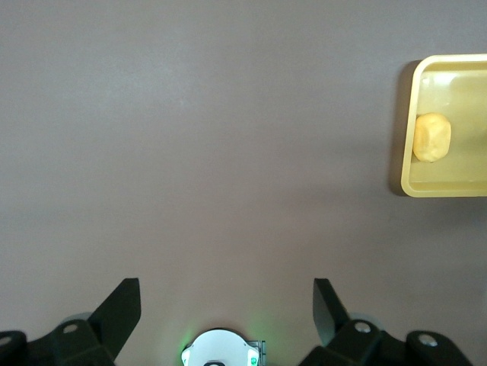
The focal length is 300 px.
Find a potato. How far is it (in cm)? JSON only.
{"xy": [431, 139], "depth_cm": 54.7}
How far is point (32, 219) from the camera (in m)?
0.652
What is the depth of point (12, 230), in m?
0.661
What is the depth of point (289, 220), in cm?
63.1
